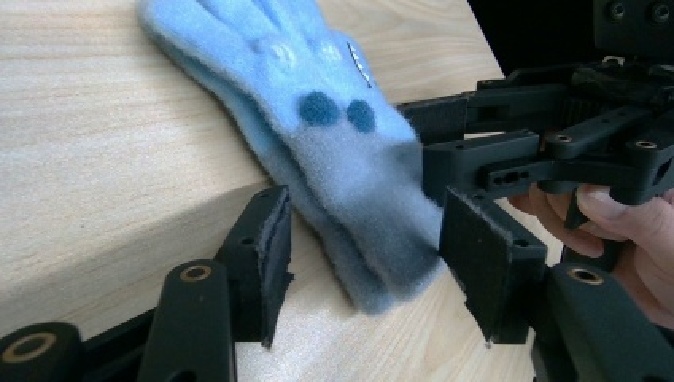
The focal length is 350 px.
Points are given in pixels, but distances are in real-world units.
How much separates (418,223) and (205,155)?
2.64 inches

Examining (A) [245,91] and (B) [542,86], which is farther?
(B) [542,86]

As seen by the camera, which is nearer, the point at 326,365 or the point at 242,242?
the point at 242,242

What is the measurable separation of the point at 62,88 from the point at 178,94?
2.8 cm

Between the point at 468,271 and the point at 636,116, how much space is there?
0.10 meters

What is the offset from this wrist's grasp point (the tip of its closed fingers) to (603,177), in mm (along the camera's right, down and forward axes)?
(81, -11, 5)

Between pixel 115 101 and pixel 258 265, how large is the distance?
2.39 inches

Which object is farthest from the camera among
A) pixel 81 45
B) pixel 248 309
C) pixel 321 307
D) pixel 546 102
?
pixel 546 102

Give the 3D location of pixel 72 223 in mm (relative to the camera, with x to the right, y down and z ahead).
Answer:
(-57, 7, 74)

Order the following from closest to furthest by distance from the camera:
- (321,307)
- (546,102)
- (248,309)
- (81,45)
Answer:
(248,309), (81,45), (321,307), (546,102)

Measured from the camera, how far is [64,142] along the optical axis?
7.7 centimetres

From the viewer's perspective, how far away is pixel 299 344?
4.00 inches

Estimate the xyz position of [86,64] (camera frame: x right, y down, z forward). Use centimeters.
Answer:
(-6.3, -3.2, 8.6)

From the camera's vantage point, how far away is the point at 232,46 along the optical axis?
0.285 feet

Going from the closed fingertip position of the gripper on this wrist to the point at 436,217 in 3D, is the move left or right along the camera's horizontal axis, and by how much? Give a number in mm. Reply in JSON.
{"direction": "right", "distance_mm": 23}

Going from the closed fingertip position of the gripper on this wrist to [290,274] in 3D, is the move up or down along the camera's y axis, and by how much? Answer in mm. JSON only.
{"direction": "down", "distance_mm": 19}

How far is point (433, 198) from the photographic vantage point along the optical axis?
0.12 meters

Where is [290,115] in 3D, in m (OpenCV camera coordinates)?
(-0.012, -0.019, 0.089)

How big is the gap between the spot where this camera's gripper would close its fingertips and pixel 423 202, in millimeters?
19

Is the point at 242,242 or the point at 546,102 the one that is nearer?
the point at 242,242

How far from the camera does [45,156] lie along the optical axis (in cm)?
7.4

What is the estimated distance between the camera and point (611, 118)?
0.13 meters

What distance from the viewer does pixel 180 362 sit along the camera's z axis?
0.147 ft

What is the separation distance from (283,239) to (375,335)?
0.208ft

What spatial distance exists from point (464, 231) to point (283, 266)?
4.5 centimetres

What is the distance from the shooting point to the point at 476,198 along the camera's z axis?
0.280 feet

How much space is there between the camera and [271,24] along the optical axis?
99 mm
